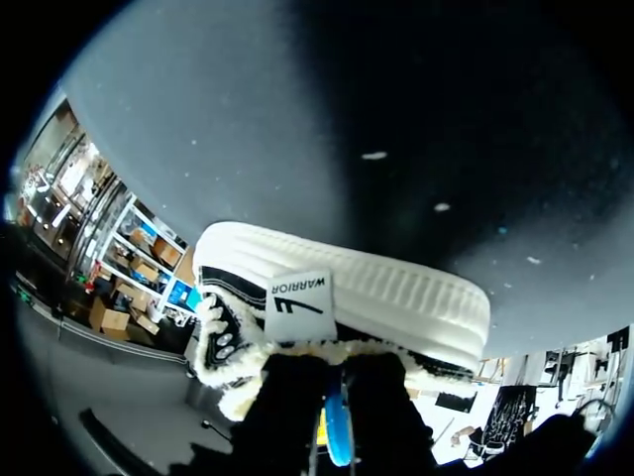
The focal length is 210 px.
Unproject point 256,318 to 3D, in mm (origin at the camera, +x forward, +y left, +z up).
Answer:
(114, 44, -38)

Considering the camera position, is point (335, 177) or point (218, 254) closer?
point (335, 177)

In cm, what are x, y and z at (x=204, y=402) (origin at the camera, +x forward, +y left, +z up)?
(277.0, 250.7, -294.5)

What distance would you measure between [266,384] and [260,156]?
80mm

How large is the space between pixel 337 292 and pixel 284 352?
3.9 cm

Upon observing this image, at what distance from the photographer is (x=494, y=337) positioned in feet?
0.408

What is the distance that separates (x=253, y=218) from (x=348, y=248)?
5.9 cm

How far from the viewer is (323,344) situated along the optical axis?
0.088 meters

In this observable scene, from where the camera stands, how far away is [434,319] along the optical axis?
0.076 m

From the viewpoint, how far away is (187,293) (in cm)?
259.2

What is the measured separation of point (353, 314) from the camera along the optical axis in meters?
0.088

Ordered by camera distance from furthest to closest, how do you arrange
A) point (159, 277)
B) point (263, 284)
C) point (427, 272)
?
point (159, 277) > point (263, 284) > point (427, 272)

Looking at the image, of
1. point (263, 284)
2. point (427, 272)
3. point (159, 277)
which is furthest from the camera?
point (159, 277)

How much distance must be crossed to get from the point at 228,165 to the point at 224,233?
0.074 meters

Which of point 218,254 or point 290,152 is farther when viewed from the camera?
point 218,254

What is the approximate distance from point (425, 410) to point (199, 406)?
4.105 meters

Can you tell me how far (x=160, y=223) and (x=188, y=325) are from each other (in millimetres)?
2456

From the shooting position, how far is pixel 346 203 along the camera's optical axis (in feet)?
0.228

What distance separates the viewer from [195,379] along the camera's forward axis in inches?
118.18

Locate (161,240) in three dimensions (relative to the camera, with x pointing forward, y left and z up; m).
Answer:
(2.050, 2.198, 0.175)

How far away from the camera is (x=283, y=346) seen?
9.3 centimetres

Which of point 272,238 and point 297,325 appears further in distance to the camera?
point 272,238

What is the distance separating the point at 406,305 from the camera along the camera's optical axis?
0.082 meters
